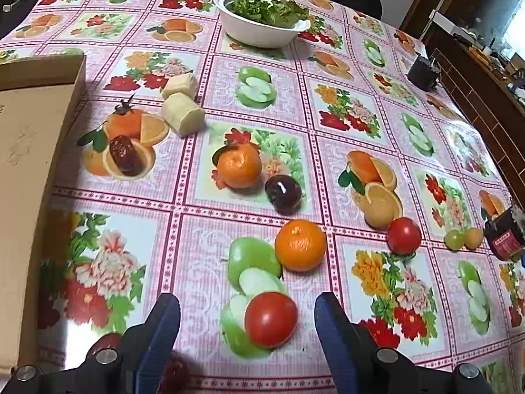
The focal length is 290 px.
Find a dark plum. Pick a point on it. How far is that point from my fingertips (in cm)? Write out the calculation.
Where the fingertips would meet: at (246, 299), depth ~ 13.1 cm
Dark plum: at (284, 194), depth ~ 22.5 cm
Forward = object depth - fingertip depth = 22.5 - 13.1 = 9.4 cm
Right of the fingertips ~ 2.9 cm
Down from the fingertips ~ -5.7 cm
Distance = sqrt(forward**2 + right**2 + down**2) = sqrt(9.4**2 + 2.9**2 + (-5.7)**2) = 11.4 cm
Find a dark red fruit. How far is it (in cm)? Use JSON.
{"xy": [176, 379], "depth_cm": 14.4}
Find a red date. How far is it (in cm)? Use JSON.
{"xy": [123, 155], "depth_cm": 20.8}
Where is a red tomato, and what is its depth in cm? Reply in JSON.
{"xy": [271, 319], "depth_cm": 16.2}
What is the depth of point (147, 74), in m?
0.294
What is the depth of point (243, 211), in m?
0.230
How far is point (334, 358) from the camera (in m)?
0.089
